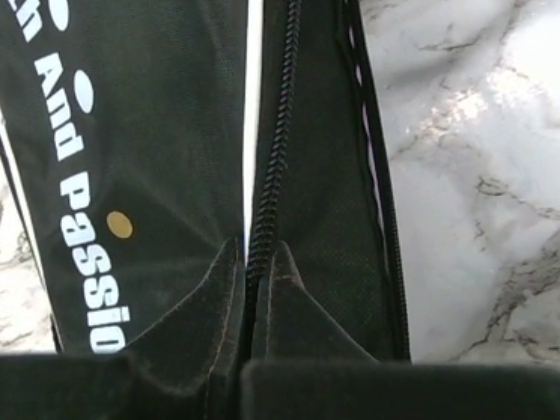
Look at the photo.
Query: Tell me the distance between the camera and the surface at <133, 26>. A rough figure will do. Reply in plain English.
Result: It's roughly 0.17m from the lens.
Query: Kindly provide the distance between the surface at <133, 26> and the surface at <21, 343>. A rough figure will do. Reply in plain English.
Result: Close to 0.20m.
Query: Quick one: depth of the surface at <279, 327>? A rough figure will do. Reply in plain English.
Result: Around 0.09m.
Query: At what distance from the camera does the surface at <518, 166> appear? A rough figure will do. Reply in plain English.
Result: Roughly 0.27m.
